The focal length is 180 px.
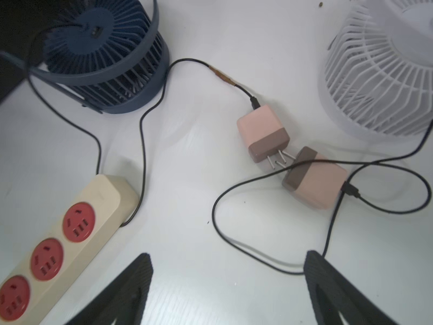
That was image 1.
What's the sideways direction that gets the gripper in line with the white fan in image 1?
Right
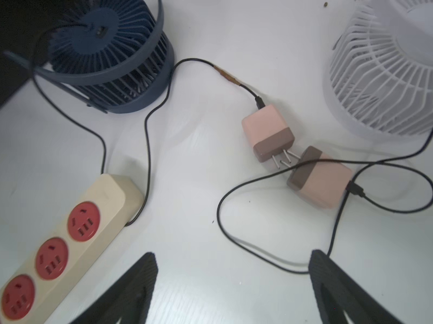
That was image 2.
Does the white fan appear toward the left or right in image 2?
Right
